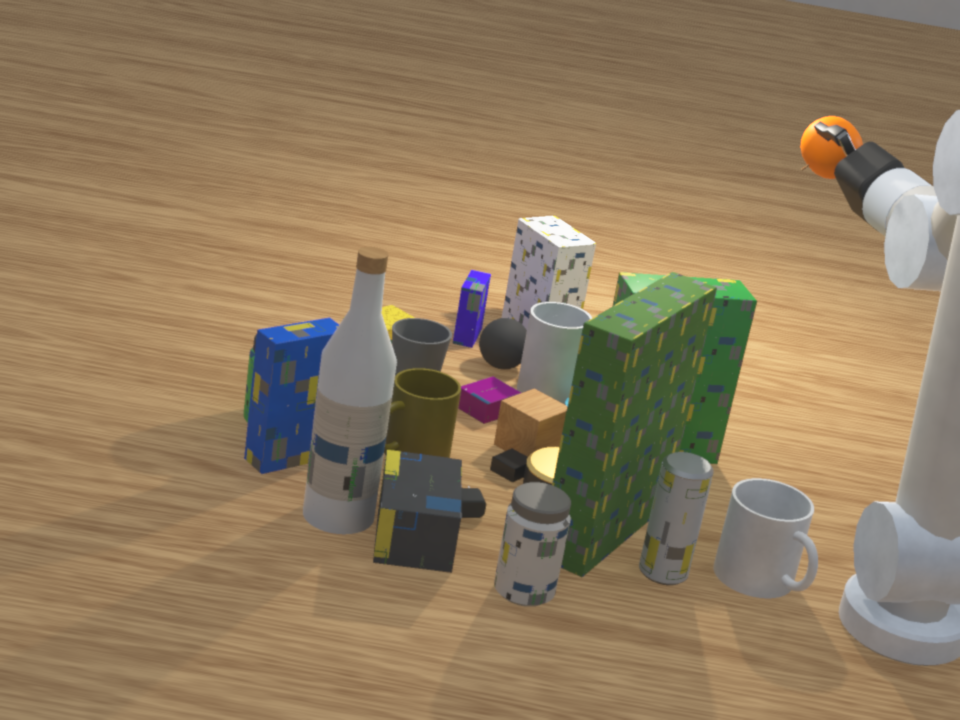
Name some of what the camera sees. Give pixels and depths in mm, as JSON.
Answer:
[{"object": "box", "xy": [419, 511], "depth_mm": 1615}, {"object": "cube", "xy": [529, 422], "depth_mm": 1859}]

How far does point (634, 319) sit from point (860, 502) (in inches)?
18.79

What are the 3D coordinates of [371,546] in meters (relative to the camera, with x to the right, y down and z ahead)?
(-0.112, 0.192, 1.666)

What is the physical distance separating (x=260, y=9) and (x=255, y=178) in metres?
1.104

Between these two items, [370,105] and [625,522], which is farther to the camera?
[370,105]

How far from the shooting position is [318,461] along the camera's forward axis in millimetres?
1654

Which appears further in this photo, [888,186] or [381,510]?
[888,186]

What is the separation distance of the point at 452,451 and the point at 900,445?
60.3cm

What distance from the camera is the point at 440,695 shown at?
57.44 inches

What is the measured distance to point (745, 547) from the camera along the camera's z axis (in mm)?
1674

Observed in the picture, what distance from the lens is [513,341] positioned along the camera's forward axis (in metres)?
2.058

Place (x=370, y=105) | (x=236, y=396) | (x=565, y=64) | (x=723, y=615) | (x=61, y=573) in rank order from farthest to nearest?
(x=565, y=64) → (x=370, y=105) → (x=236, y=396) → (x=723, y=615) → (x=61, y=573)

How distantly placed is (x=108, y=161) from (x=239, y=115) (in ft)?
1.221

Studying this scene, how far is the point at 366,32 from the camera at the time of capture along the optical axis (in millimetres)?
3546

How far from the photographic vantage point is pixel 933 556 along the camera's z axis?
1585 millimetres

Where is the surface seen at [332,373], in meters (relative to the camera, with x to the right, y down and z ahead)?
(-0.147, 0.013, 1.609)

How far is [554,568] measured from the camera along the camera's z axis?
5.231ft

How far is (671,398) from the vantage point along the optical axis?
171.8cm
